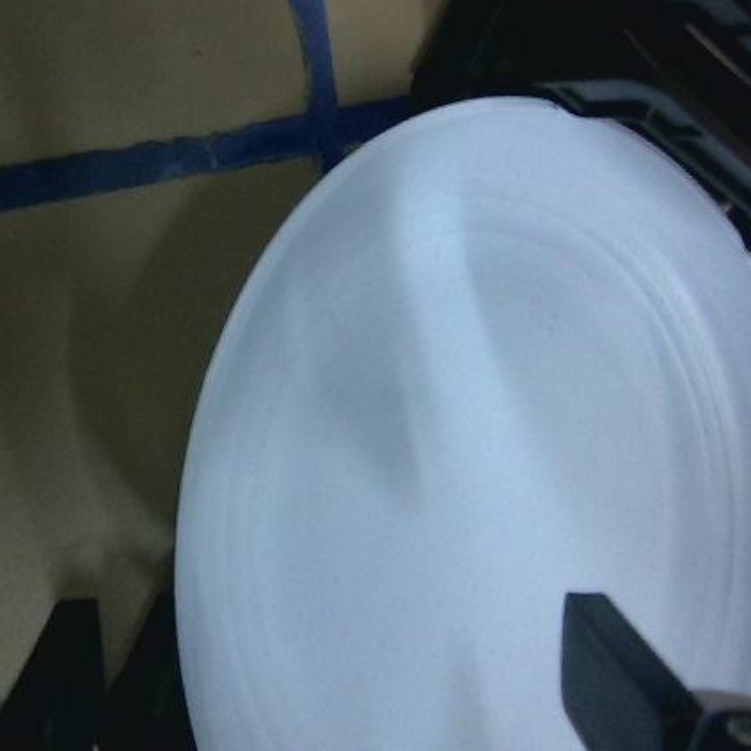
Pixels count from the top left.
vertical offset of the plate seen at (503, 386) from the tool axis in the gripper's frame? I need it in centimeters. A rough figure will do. 4 up
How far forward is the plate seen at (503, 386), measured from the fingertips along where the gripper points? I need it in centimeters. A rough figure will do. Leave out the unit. 6
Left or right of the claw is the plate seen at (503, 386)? right
